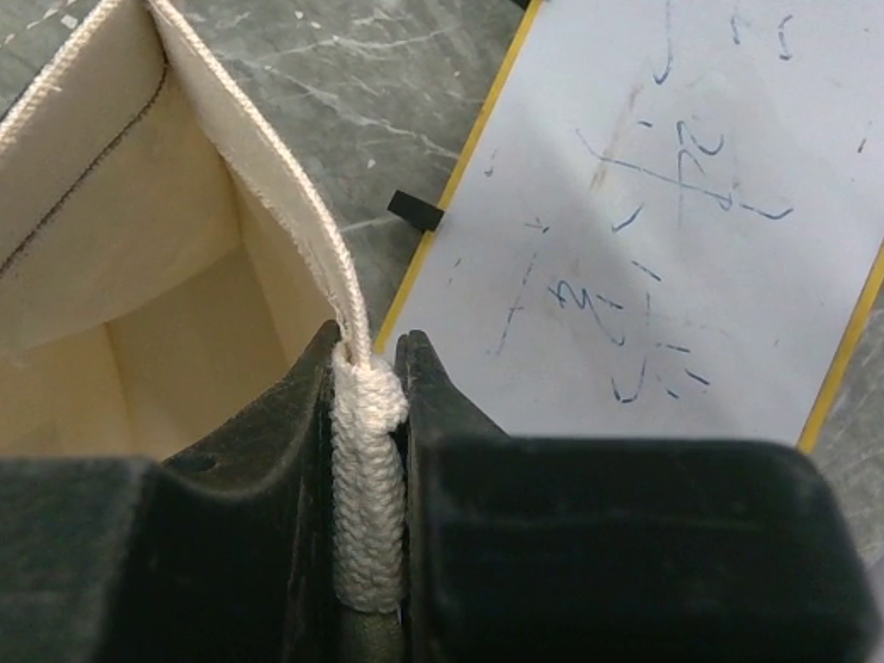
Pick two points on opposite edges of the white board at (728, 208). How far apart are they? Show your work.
Physical span ≈ 20.9 cm
Opposite edges: (490, 99), (880, 278)
Apparent span = √((880 − 490)² + (278 − 99)²) = 429 px
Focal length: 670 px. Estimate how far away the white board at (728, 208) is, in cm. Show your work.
Distance = focal length × physical span / apparent span = 670 × 20.9 / 429 = 32.6 cm
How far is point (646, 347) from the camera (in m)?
0.33
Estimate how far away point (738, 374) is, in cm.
31.2
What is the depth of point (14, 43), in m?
0.35
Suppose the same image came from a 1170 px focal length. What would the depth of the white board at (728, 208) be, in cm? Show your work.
Distance = focal length × physical span / apparent span = 1170 × 20.9 / 429 = 57.0 cm
